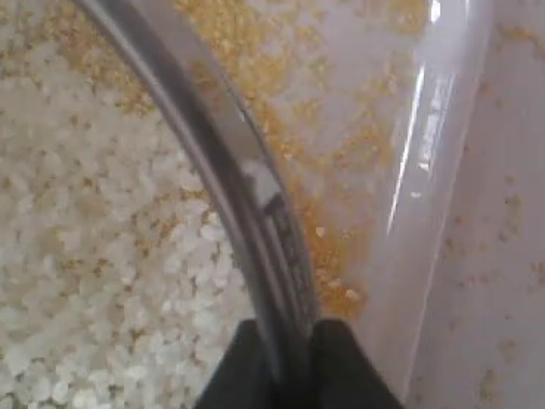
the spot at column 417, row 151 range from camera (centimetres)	19.7
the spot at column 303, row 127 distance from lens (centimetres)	20.3
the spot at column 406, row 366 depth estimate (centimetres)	20.2
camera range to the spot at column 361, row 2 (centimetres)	19.7
